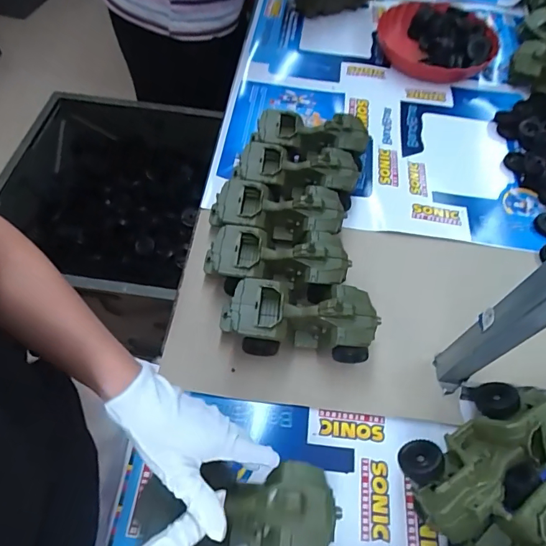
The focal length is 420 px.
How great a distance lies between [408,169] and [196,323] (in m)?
0.439

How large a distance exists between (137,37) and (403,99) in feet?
1.712

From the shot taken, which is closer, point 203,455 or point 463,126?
point 203,455

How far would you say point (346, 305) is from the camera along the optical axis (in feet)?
1.631

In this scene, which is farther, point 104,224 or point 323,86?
point 104,224

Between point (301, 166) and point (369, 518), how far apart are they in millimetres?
464

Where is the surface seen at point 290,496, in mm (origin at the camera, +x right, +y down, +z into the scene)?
(16, 203, 388)

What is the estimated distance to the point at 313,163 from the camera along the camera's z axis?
2.059 ft

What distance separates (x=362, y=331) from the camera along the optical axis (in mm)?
503

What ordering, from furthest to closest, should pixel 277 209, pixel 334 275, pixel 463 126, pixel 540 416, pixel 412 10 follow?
pixel 412 10, pixel 463 126, pixel 277 209, pixel 334 275, pixel 540 416

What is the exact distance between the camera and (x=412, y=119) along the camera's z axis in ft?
2.534

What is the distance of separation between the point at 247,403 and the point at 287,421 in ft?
0.173

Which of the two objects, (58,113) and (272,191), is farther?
(58,113)

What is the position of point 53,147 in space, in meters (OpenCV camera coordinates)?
(-0.453, -0.261, 0.869)

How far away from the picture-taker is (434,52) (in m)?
0.855

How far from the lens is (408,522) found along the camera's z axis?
458 millimetres

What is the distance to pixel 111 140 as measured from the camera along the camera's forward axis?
3.047 ft

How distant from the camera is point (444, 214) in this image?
670mm

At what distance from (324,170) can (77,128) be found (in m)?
0.596

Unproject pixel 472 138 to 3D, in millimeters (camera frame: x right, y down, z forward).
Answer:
(368, -249, 771)

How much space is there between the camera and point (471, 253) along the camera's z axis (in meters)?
0.640

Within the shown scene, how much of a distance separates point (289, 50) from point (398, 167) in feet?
1.376

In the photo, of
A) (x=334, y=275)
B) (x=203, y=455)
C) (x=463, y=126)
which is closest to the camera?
(x=203, y=455)
